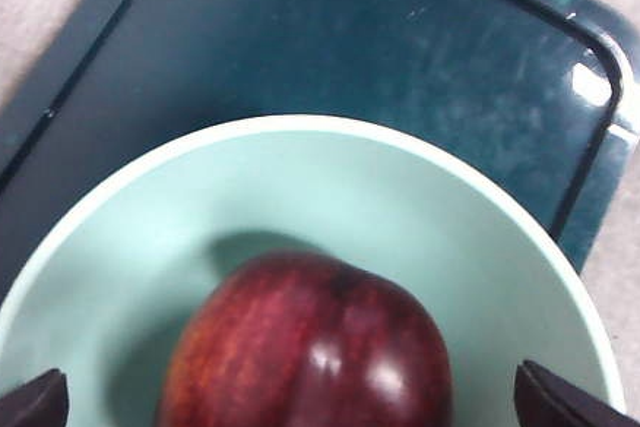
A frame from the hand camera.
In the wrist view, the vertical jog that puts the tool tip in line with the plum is 0.4 in down.
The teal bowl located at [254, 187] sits 2.2 in from the gripper's fingertips.
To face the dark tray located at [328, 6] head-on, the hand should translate 0.4 in to the right and 2.4 in up.
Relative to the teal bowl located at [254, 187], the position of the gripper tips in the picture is lower.
